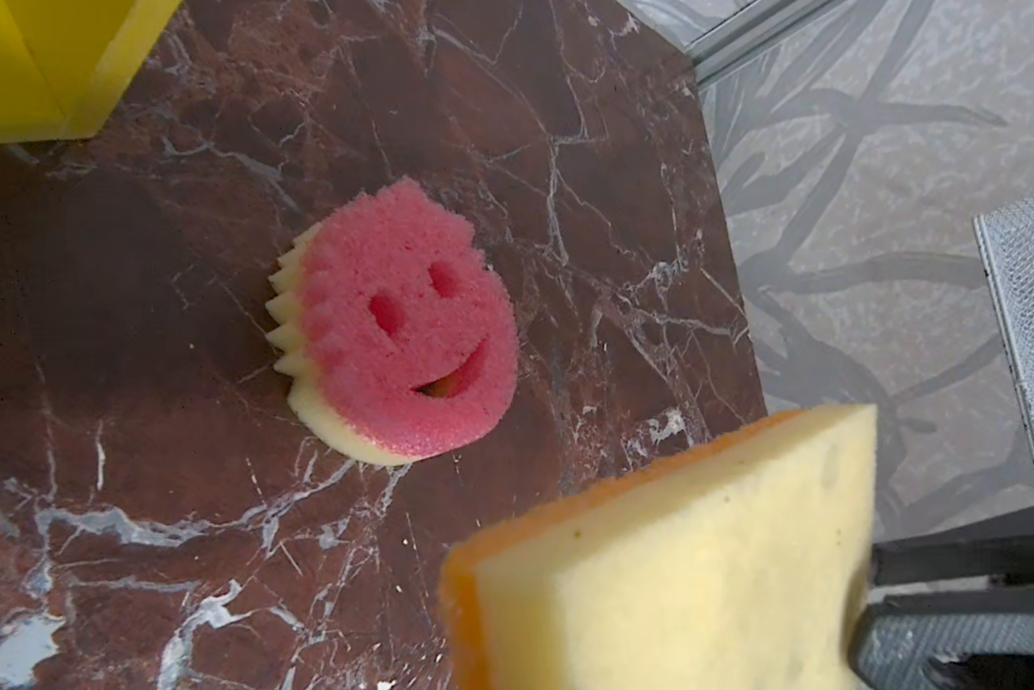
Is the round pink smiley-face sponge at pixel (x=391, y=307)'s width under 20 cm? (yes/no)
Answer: yes
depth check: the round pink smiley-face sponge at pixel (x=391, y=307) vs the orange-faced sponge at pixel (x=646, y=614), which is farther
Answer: the round pink smiley-face sponge
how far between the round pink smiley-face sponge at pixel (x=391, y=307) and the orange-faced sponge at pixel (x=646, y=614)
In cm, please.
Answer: They're about 20 cm apart.
